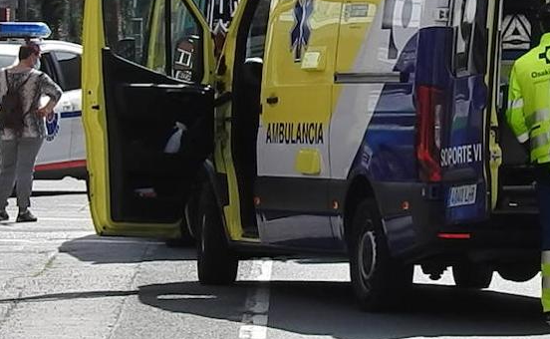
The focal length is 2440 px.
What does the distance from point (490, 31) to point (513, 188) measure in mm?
1059

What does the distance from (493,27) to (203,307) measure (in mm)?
2896

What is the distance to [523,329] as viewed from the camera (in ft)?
45.4

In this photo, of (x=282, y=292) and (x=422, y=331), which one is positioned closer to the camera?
(x=422, y=331)

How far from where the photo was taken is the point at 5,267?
18.3m

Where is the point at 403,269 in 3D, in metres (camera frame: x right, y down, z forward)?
(0.74, 0.58, 14.10)

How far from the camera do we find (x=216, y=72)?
54.5ft

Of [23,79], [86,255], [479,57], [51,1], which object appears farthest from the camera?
[51,1]

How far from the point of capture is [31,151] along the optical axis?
23947 mm

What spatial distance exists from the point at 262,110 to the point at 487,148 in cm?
291

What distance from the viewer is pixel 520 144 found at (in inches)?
553

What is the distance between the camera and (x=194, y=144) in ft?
54.5

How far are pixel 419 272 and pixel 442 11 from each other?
469cm

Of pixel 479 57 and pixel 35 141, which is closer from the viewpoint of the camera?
pixel 479 57

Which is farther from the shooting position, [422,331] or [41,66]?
[41,66]

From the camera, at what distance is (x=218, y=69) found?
1655cm

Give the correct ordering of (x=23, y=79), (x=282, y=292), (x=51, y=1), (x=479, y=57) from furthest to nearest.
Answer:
1. (x=51, y=1)
2. (x=23, y=79)
3. (x=282, y=292)
4. (x=479, y=57)

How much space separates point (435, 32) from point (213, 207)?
10.6ft

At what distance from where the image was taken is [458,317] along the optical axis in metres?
14.5

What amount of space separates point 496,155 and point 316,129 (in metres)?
1.91

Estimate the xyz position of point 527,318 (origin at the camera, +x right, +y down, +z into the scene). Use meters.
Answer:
(1.51, 0.89, 14.57)

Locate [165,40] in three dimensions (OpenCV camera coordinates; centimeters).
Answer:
(-76, -89, 1695)

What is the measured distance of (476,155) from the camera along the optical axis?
13.2m
